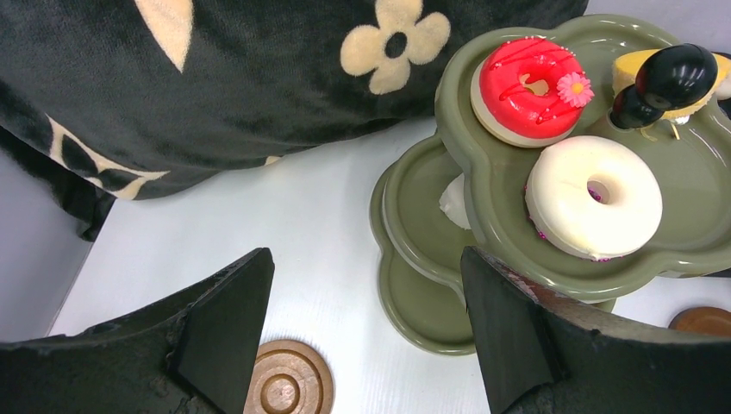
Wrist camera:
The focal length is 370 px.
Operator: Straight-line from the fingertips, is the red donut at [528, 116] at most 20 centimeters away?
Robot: yes
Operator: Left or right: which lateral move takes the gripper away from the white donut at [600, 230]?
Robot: left
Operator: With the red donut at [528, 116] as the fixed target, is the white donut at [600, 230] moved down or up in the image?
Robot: up
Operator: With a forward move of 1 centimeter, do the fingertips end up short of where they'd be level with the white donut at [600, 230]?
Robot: yes
